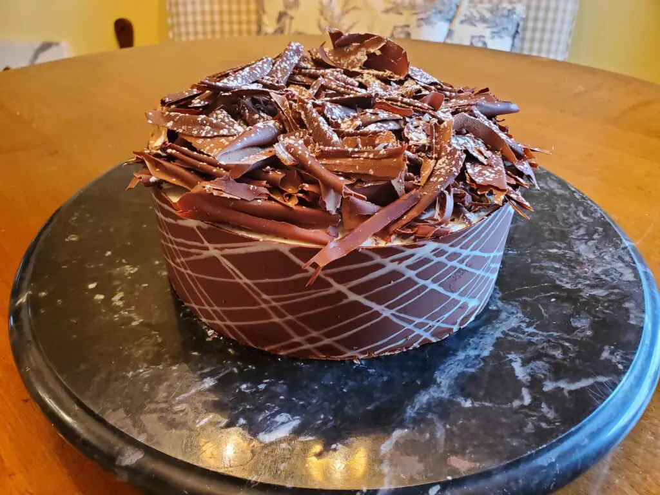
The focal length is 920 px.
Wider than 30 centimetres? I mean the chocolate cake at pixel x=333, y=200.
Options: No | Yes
No

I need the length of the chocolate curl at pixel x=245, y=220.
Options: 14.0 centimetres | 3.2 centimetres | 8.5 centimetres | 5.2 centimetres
8.5 centimetres

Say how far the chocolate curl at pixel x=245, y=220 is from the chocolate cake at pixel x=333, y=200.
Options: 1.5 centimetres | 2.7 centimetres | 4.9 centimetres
4.9 centimetres

